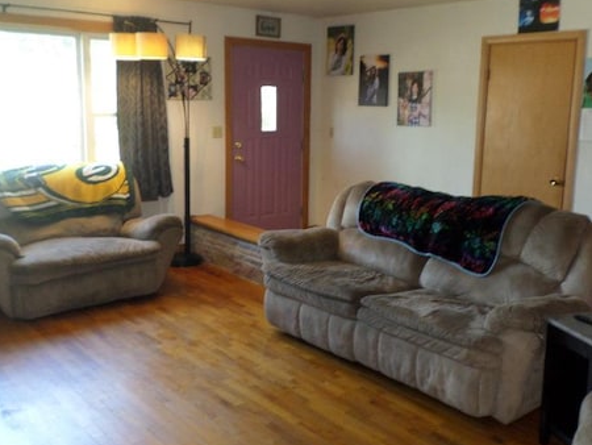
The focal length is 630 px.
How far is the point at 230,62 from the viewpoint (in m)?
6.17

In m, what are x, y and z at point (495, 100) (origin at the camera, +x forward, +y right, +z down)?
(5.16, 1.66, -1.01)

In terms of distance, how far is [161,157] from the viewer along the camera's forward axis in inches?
227

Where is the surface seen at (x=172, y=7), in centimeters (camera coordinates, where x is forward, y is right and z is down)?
(572, -112, -196)

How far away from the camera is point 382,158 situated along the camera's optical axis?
20.6 feet

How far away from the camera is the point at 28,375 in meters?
3.51

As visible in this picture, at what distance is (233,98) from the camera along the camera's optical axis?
20.5ft

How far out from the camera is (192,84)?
5902 mm

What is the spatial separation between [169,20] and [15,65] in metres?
1.39

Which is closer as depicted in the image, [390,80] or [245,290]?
[245,290]

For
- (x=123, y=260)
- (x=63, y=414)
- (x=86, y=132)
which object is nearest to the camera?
(x=63, y=414)

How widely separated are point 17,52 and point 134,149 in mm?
1195

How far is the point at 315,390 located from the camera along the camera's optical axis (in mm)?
3356

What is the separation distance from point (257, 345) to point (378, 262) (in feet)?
3.03

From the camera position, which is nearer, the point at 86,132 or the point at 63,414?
the point at 63,414

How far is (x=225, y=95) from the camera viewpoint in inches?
243

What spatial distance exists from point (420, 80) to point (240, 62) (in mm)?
1799

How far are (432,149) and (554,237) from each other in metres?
2.66

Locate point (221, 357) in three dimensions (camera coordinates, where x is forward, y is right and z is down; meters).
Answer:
(3.76, -0.44, 0.80)

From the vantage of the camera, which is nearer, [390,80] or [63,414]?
[63,414]

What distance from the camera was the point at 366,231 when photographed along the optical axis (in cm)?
414

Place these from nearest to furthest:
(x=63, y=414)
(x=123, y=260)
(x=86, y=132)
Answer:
(x=63, y=414), (x=123, y=260), (x=86, y=132)

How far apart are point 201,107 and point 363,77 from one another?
167 cm
